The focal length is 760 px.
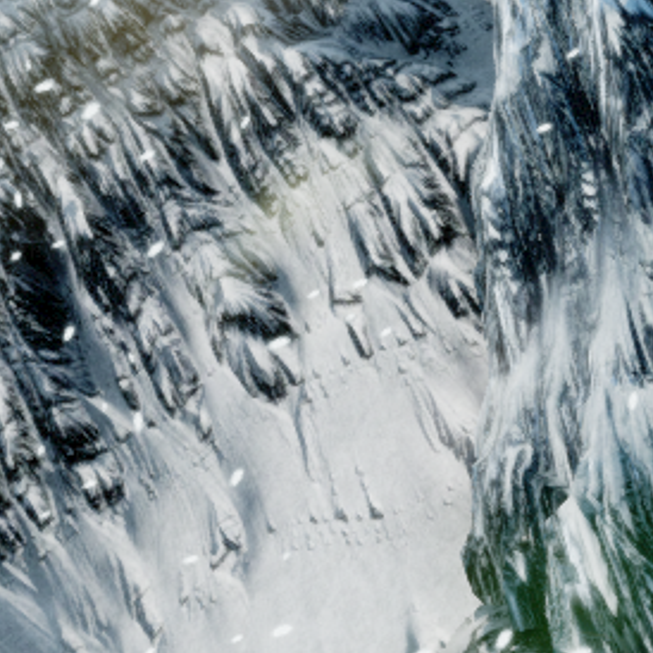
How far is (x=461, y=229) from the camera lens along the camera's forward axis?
5884mm

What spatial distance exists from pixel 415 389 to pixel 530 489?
5.13ft

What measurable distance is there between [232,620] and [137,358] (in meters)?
2.37

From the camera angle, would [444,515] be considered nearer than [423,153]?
Yes

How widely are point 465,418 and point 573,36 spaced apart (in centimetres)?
258

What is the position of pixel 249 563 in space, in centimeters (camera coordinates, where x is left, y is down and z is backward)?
(54, 168, -554)

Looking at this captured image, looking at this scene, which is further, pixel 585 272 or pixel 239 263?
pixel 239 263

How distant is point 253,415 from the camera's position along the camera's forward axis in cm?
615

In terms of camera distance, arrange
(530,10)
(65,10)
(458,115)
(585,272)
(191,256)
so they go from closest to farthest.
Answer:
1. (585,272)
2. (530,10)
3. (458,115)
4. (191,256)
5. (65,10)

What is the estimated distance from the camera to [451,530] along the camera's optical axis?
491cm

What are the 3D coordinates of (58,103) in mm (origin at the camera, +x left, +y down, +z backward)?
(2559, -2152, -7358)

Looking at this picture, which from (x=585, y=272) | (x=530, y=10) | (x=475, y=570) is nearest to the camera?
(x=585, y=272)

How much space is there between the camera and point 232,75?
720 cm

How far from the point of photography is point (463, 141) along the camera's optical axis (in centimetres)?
613

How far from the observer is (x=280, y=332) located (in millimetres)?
6271

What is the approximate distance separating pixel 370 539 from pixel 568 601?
77.3 inches

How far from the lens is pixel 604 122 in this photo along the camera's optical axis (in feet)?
13.9

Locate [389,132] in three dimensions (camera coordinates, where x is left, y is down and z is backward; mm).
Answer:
(-553, -1692, -6518)

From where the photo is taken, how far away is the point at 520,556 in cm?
415

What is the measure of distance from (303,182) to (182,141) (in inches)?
50.8

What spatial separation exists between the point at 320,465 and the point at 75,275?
9.65 ft

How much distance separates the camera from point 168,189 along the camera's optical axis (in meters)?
6.89

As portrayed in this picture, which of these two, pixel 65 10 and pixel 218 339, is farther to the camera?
pixel 65 10
